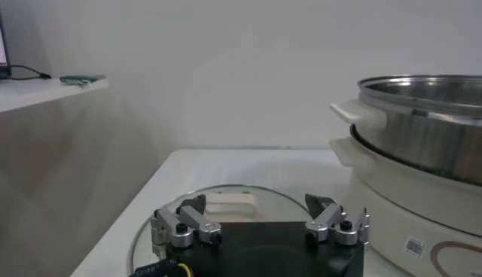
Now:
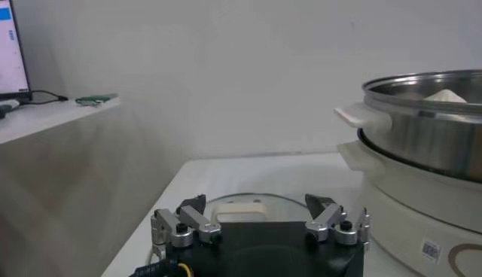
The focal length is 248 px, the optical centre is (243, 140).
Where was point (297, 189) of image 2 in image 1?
[287, 183]
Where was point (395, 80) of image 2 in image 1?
[390, 80]
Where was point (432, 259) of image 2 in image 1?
[415, 255]
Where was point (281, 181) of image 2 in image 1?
[269, 174]
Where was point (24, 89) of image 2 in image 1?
[2, 64]
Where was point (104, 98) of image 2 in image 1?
[91, 78]
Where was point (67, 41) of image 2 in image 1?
[53, 16]
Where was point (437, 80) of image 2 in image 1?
[429, 83]
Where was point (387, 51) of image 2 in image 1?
[381, 52]
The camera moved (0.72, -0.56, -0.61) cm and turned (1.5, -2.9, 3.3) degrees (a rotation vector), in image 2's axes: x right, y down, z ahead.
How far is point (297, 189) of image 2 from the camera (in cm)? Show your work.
In image 1: (287, 183)
Lens distortion: small
Without the rotation = (287, 183) rotated by (-1.5, 2.9, -3.3) degrees = (303, 187)
Shift in x = 303 - 297 = 6 px, too small to triangulate
Estimated depth ≈ 52.3 cm
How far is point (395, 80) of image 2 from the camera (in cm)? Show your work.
In image 1: (390, 80)
Lens distortion: small
Without the rotation = (390, 80) rotated by (-1.5, 2.9, -3.3) degrees = (403, 76)
Shift in x = 403 - 395 = 8 px, too small to triangulate
Estimated depth ≈ 42.0 cm
